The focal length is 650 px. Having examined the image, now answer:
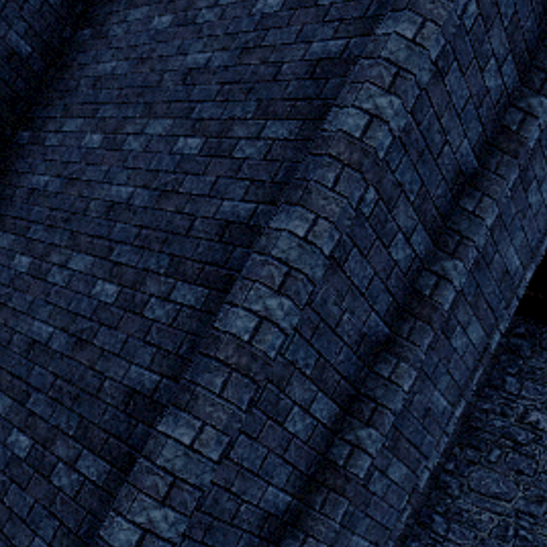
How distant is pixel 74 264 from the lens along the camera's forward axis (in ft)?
19.6

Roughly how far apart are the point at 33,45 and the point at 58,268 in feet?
11.6

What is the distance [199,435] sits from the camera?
3910 mm

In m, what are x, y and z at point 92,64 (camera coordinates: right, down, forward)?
(-2.14, -2.40, 7.78)

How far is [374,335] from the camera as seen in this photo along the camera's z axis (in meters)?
5.12

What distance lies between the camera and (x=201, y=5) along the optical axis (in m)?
7.10

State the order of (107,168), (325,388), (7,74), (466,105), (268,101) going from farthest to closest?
(7,74) → (107,168) → (268,101) → (466,105) → (325,388)

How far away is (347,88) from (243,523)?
9.81 ft

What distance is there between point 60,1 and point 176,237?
4616mm

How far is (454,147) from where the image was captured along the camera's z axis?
5385mm

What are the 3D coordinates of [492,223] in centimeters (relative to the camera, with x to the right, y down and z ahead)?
(166, -34, 576)

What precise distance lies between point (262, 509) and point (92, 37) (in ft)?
20.2

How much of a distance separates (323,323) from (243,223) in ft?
3.50

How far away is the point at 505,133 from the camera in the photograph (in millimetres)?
5842

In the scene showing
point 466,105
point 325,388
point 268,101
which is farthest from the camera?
point 268,101

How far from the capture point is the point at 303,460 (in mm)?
4726

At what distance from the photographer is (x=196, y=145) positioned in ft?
19.4

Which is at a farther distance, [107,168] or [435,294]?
[107,168]

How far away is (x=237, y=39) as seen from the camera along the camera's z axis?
21.1 ft

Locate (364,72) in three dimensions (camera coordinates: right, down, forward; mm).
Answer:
(535, -1275, 4739)

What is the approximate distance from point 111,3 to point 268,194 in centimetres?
458

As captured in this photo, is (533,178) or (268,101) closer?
(268,101)

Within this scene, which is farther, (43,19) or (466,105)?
(43,19)
